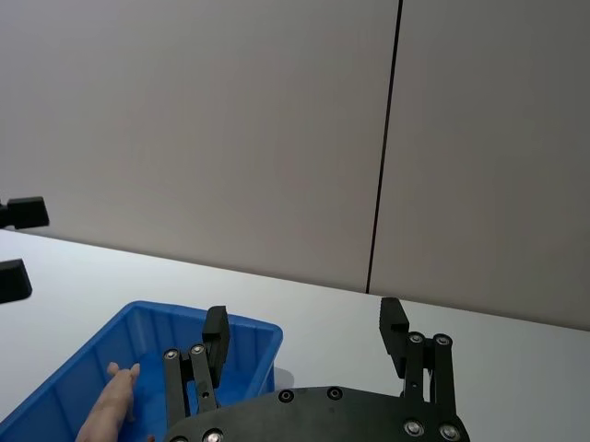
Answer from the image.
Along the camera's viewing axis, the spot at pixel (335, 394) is 4.6 inches out.
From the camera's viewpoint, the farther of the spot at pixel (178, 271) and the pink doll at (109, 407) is the spot at pixel (178, 271).
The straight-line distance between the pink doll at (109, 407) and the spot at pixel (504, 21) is 20.8 inches.
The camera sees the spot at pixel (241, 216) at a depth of 21.9 inches.
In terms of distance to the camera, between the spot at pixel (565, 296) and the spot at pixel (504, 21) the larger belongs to the spot at pixel (565, 296).
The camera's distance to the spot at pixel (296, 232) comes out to 21.3 inches.
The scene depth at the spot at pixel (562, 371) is 16.3 inches.
